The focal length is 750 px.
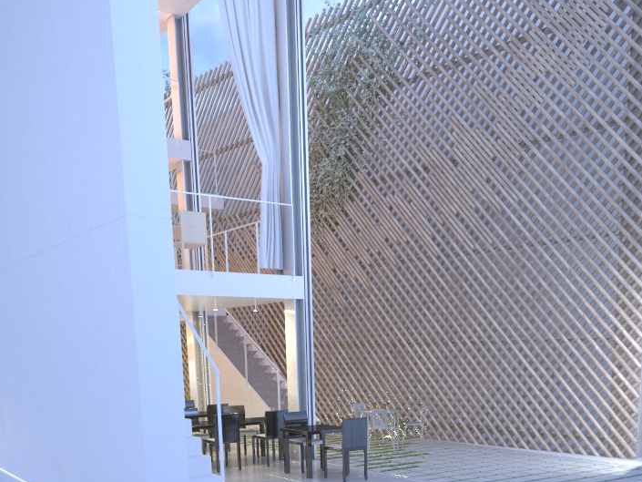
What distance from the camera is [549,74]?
6.58 meters

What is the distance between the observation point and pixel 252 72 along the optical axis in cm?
605

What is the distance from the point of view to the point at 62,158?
397cm

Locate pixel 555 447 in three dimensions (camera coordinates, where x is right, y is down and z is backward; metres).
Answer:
(2.02, 1.69, -6.24)

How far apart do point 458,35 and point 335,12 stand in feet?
5.60

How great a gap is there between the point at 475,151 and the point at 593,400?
2368mm

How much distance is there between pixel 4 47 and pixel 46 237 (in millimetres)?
1129

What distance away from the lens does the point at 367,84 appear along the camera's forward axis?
8.19 metres

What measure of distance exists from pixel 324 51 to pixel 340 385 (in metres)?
3.32

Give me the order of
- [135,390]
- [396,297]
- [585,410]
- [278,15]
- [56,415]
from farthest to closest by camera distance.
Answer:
1. [396,297]
2. [278,15]
3. [585,410]
4. [56,415]
5. [135,390]

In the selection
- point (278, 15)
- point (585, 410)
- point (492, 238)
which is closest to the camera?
point (585, 410)

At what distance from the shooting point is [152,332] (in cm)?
325

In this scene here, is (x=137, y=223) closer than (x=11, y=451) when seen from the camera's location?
Yes

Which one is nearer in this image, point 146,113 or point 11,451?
point 146,113

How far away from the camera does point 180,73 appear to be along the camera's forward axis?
7.78 meters

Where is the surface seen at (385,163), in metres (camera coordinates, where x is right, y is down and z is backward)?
(0.62, -0.67, -7.82)

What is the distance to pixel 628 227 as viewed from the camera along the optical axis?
5.87 meters

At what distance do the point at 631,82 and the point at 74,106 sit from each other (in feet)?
13.0

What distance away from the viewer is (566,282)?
610cm

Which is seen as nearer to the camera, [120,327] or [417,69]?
[120,327]

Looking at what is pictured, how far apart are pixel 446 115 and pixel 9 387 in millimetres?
4323

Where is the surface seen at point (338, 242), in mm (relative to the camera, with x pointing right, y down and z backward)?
(180, 39, -8264)

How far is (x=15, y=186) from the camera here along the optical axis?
15.6 ft
